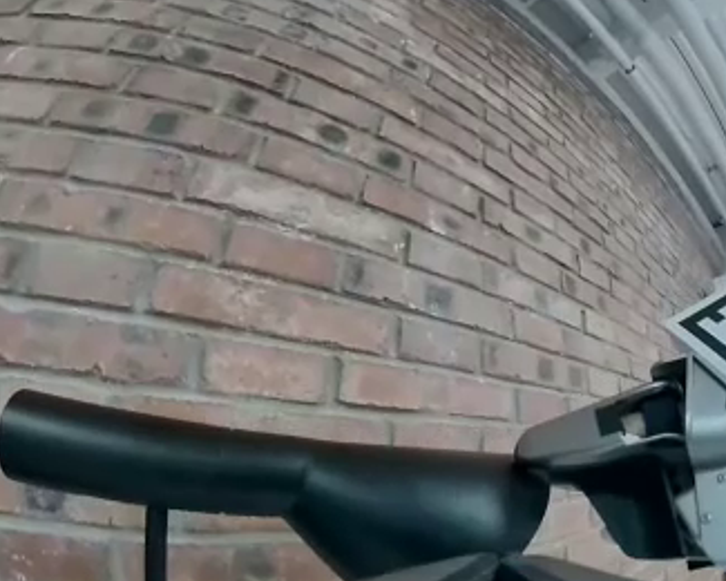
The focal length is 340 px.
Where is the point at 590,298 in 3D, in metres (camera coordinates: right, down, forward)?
(0.425, -0.007, 0.557)

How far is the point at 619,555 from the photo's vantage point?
35.3cm

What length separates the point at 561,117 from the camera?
777 mm

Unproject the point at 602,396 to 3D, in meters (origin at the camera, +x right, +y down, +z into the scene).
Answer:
(0.417, 0.173, 0.475)

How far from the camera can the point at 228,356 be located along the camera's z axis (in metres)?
0.311

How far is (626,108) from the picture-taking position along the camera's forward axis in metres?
1.124

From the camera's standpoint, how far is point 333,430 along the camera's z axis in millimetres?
314

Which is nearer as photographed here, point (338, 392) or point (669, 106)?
point (338, 392)

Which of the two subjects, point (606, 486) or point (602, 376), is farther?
point (602, 376)

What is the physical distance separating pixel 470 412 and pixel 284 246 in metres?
0.275

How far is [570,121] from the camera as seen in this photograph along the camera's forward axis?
31.45 inches

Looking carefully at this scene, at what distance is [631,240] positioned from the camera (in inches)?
29.05

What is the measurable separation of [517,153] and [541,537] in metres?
0.671

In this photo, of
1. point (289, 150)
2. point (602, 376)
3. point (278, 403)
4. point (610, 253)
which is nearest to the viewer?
point (278, 403)

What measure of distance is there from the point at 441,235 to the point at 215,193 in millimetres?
266

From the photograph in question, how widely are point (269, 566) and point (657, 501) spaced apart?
313 mm

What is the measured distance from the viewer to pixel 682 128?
1051 millimetres

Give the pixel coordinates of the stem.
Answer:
(155,570)
